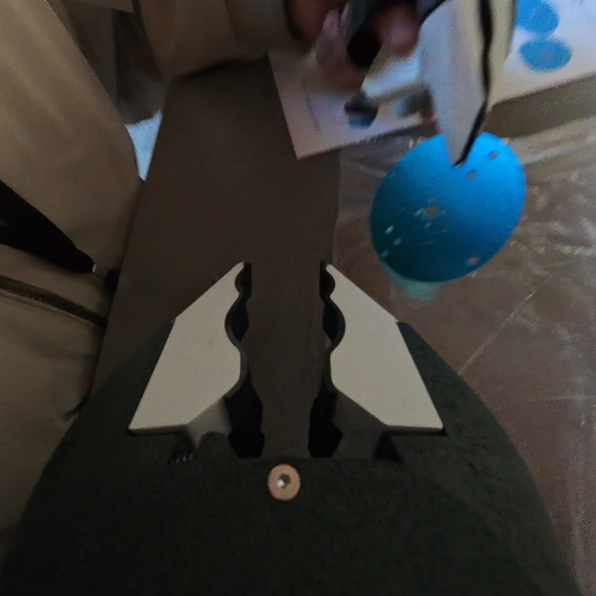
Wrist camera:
1. How far is the spot at (369,252) from me, looking through this camera, in m? Tell me briefly.
About 0.187 m.
2. The spot at (287,15) is how far from the camera, in m? Tell me briefly.
It's roughly 0.200 m from the lens.
3. I'm trying to figure out if the spot at (353,419) or the spot at (555,420) is closer to the camera. Which? Tell me briefly.
Going with the spot at (353,419).
4. Say the depth of the spot at (25,199). Use m. Tell me briefly.
Somewhere near 0.152 m.
5. Which of the spot at (216,413) and the spot at (558,525) is at the greater distance from the camera? Tell me briefly.
I'd go with the spot at (558,525).
